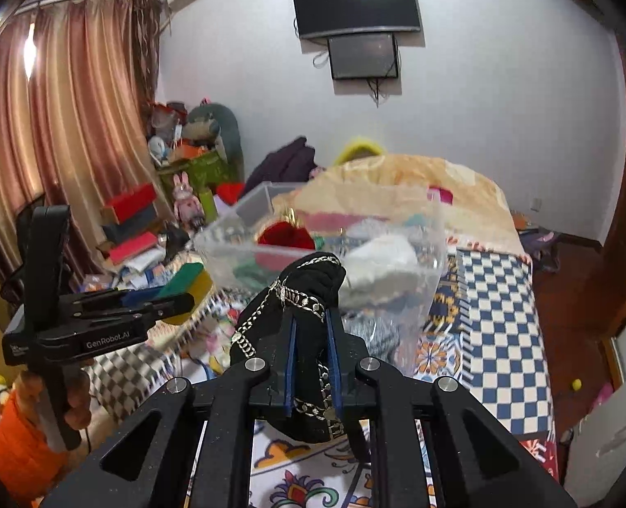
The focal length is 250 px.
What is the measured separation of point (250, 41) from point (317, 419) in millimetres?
1971

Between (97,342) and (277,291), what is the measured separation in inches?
4.77

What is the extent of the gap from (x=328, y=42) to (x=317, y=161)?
0.830 metres

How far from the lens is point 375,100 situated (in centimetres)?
130.2

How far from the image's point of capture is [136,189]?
1.011 meters

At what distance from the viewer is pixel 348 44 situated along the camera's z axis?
1073mm

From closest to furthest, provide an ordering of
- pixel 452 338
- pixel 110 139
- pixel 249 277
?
pixel 452 338, pixel 249 277, pixel 110 139

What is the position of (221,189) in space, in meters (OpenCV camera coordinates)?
(-0.467, -0.330, 1.215)

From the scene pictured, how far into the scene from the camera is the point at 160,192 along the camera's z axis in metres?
1.594

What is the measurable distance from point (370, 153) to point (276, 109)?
70.9cm

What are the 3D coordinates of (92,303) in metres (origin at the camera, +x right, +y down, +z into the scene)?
(-0.198, 0.045, 0.161)

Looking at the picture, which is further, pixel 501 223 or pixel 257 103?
pixel 257 103

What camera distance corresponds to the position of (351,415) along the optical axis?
0.062 meters

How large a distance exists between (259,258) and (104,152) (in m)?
1.882

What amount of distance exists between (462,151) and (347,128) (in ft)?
2.466

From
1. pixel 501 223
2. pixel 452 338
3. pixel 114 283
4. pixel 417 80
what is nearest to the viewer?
pixel 452 338

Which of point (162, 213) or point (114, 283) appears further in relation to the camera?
point (162, 213)

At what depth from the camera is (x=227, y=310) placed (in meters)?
0.276

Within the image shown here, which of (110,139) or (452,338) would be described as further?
(110,139)

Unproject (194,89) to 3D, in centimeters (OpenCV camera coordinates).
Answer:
(-95.0, -133.3, 156.4)

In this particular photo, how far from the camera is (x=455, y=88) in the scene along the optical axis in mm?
1070

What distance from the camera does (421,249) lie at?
315 millimetres

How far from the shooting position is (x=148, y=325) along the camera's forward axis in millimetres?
144
